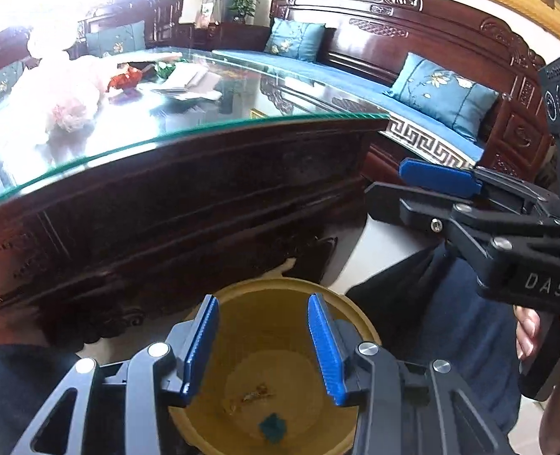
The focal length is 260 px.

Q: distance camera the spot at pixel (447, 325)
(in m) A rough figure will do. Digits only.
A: 0.25
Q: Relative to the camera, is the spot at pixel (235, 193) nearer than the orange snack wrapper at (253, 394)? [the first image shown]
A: yes
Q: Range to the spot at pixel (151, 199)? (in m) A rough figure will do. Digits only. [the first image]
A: 0.24
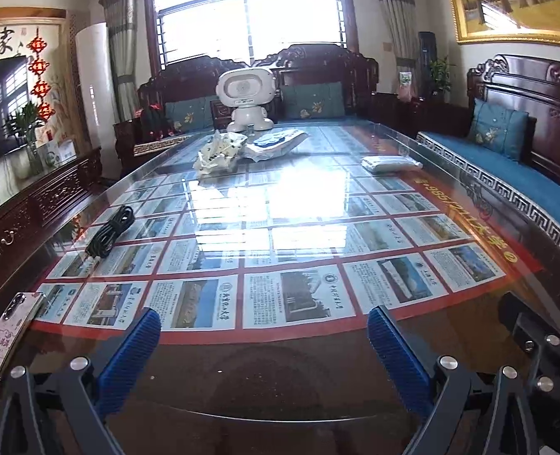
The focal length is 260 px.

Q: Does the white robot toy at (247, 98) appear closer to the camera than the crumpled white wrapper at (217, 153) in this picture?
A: no
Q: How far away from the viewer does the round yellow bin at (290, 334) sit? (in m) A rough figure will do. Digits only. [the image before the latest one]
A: 0.46
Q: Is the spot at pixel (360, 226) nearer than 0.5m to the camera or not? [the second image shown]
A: yes
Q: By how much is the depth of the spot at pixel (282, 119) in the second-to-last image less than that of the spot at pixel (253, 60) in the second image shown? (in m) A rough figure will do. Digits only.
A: 1.77
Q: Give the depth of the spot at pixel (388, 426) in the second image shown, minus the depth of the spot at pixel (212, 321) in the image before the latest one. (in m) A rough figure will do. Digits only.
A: 0.02
